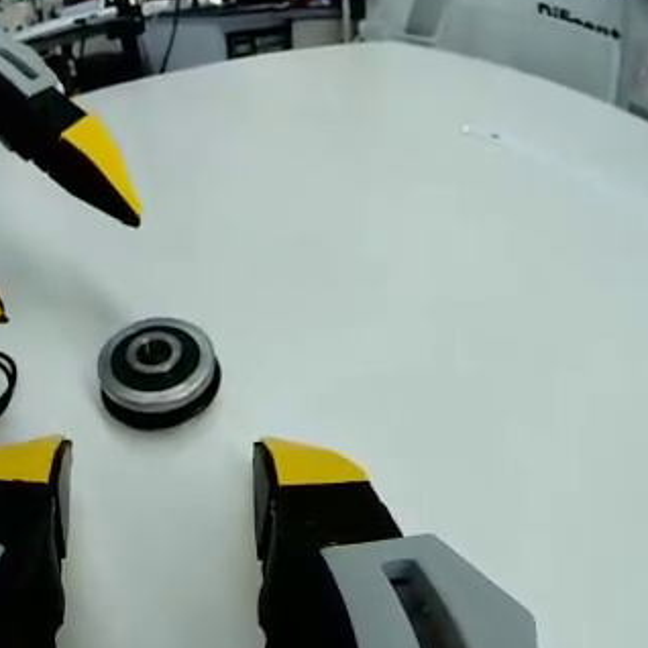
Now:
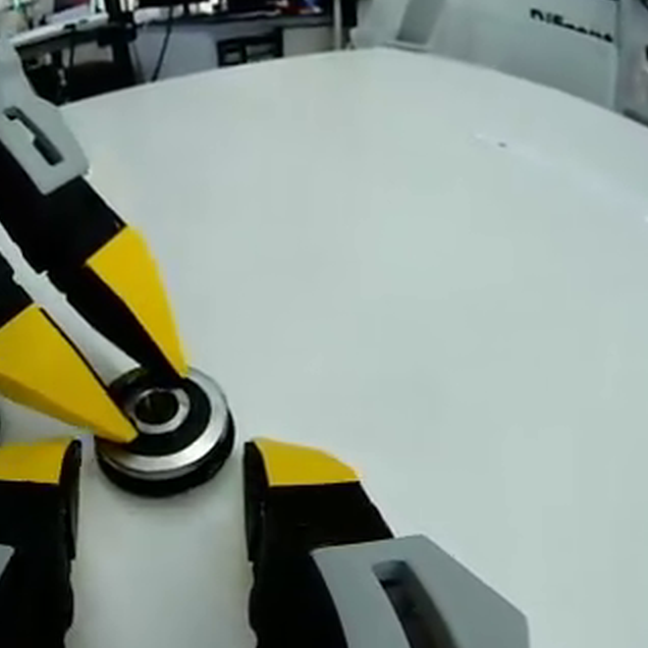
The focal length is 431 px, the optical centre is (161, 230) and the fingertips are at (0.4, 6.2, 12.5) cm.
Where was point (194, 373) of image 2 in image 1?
[187, 326]
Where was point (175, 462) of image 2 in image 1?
[168, 397]
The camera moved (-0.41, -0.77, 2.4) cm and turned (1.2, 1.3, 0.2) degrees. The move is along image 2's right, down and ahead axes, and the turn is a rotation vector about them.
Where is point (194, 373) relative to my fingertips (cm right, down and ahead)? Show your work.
Match in image 1: (187, 326)
Lens distortion: too large to triangulate
Estimated depth: about 13.1 cm
Right of the camera: about 1.0 cm
Down from the camera: about 4.6 cm
Offset = (right, down, depth) - fingertips = (1.0, 4.6, 13.1) - (0.4, 6.2, 12.5) = (0.6, -1.6, 0.6) cm
Would the fingertips close on that exact spot? maybe
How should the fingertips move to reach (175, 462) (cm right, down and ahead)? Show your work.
Match in image 1: (168, 397)
Lens distortion: too large to triangulate
Estimated depth: about 10.5 cm
Right of the camera: about 0.4 cm
Down from the camera: about 6.3 cm
Offset = (right, down, depth) - fingertips = (0.4, 6.3, 10.5) - (0.4, 6.2, 12.5) = (0.0, 0.1, -2.0) cm
Would the fingertips close on that exact spot? yes
